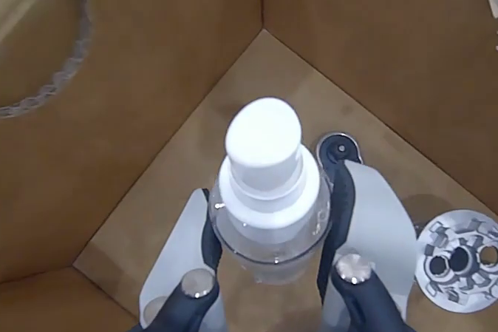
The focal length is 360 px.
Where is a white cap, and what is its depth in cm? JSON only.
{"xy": [269, 177], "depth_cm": 7.7}
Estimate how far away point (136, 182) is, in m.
0.248
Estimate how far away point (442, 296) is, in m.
0.203
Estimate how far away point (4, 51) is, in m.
0.097
